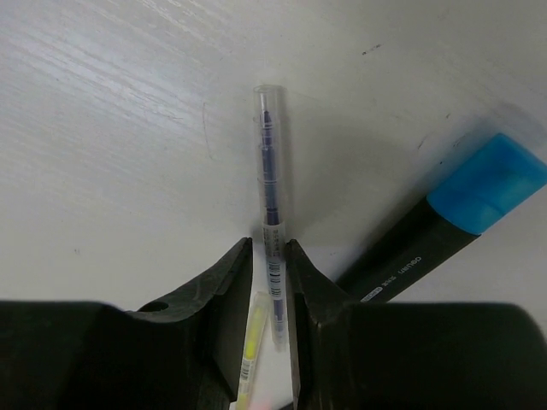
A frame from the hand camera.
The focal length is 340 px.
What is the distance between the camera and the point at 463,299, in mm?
168 mm
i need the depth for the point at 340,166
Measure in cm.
12.7 cm
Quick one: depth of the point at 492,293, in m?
0.164 m
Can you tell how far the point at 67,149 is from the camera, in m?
0.130 m
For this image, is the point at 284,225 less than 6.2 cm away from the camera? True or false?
false
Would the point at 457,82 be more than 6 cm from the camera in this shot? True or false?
true
